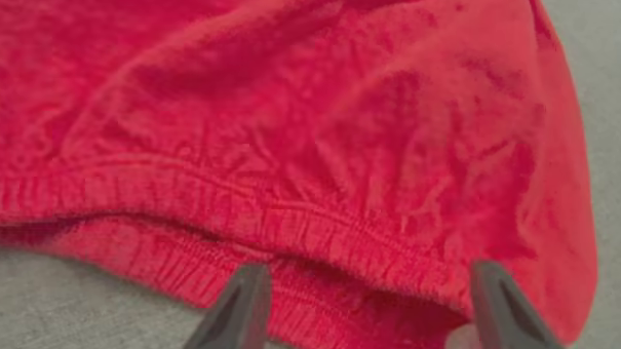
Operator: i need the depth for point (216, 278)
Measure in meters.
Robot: ~0.146 metres.
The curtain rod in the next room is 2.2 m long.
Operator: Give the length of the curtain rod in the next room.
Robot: 2.2 m
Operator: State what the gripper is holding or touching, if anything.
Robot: The gripper's fingers are open and don't appear to be holding anything, though it's unclear whether they touch the red cloth.
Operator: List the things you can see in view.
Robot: Red cloth, grey surface, two dark gripper fingers
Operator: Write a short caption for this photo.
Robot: Crumpled red fabric on a grey surface
